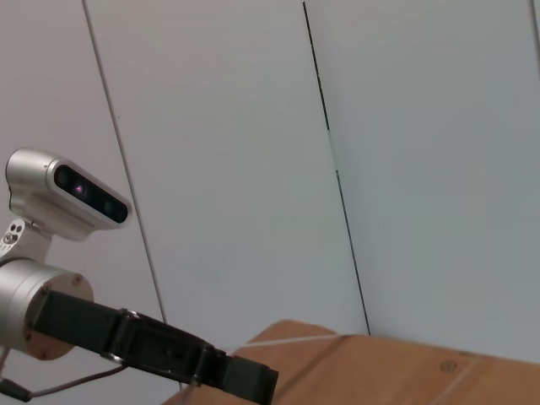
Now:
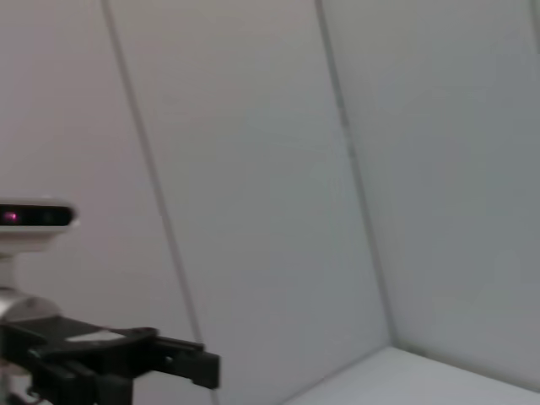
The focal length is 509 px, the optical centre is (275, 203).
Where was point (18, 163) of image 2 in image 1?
out of view
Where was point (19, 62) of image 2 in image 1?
out of view
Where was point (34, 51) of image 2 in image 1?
out of view
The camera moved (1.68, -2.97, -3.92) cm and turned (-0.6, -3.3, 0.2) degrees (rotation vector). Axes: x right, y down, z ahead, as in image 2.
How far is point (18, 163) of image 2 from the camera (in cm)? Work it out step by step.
Same point in image 1: out of view, so can't triangulate
Depth ≈ 65.0 cm
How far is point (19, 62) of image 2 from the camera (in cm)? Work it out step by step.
Same point in image 1: out of view, so can't triangulate
Depth ≈ 65.2 cm
